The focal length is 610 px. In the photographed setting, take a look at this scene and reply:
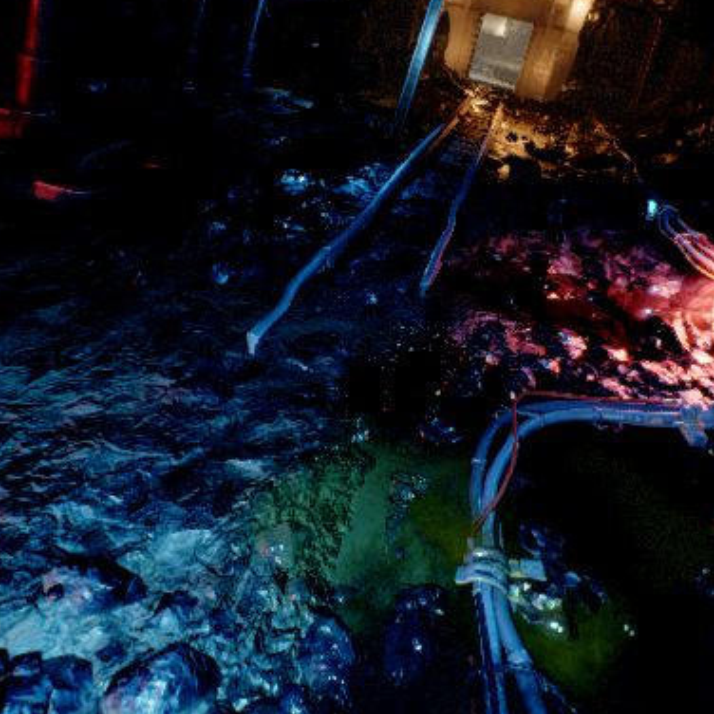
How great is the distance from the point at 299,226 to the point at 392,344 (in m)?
2.10

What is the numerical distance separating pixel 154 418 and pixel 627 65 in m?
20.7

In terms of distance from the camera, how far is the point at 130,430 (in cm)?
298

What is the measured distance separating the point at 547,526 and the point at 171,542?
1.80m

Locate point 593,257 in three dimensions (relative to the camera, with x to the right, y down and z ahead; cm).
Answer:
(259, -111, 654)

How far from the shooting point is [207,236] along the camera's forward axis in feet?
16.7

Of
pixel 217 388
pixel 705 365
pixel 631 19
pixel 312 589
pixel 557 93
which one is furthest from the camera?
pixel 557 93

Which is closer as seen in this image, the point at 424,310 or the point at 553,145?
the point at 424,310

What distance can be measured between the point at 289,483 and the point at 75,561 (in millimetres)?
960

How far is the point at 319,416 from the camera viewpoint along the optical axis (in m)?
3.40

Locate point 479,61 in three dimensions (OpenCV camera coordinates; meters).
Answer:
(7.19, -17.28, 34.30)

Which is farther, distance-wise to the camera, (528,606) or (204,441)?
(204,441)

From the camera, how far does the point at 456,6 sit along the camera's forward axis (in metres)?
19.9

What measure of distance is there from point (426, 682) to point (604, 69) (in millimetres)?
21455

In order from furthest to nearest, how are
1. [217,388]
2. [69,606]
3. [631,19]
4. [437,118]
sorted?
1. [631,19]
2. [437,118]
3. [217,388]
4. [69,606]

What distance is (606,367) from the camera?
14.5 feet

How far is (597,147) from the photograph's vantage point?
506 inches

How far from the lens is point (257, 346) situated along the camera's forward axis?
377 centimetres

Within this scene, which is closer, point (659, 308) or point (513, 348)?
point (513, 348)

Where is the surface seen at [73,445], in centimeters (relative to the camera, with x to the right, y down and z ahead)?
(-129, 39, 281)

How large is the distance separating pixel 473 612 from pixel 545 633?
1.00 ft

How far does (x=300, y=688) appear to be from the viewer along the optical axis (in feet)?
6.86

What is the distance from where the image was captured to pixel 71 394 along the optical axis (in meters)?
3.10
